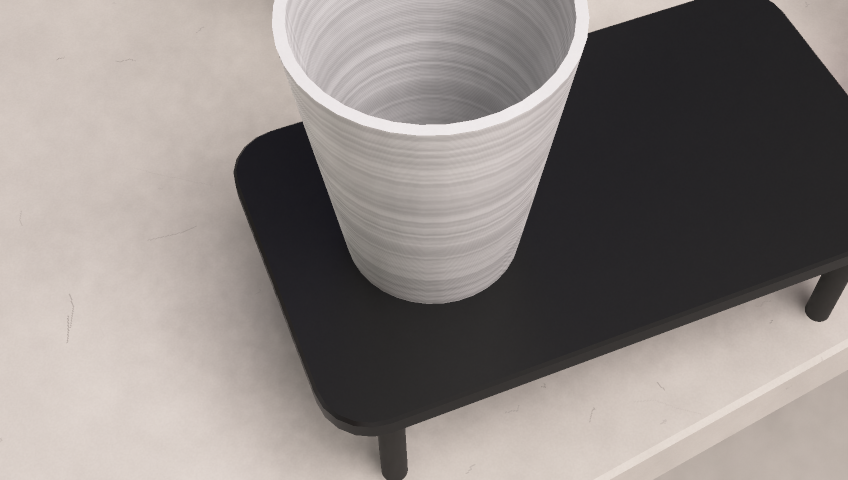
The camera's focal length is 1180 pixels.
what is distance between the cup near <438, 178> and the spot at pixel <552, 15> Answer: About 5.4 centimetres.
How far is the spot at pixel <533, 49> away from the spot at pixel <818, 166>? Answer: About 11.2 centimetres.
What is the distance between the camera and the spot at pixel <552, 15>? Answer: About 29.3 centimetres.
